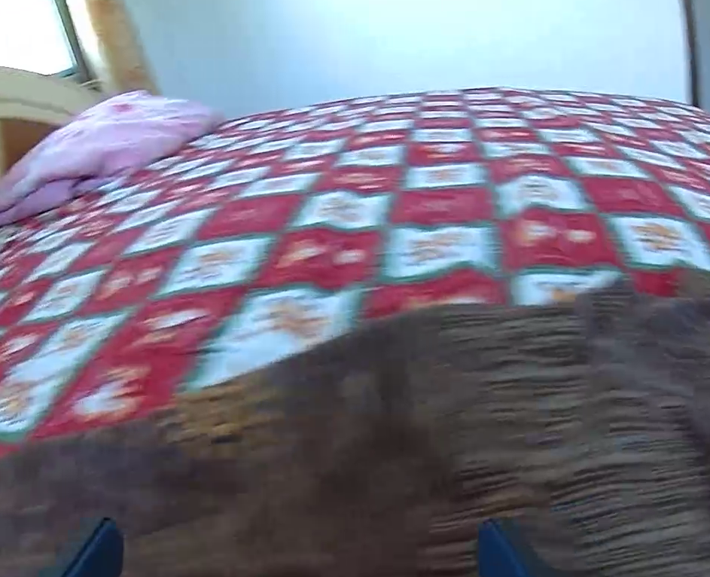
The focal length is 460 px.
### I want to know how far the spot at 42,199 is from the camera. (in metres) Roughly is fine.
approx. 0.88 m

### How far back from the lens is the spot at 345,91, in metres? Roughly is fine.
approx. 2.00 m

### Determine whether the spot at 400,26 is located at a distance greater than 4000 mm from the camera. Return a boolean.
false

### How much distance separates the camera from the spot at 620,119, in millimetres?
approx. 751 mm

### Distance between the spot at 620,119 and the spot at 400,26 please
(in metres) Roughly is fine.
approx. 1.39 m

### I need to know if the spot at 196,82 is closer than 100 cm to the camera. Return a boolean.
false

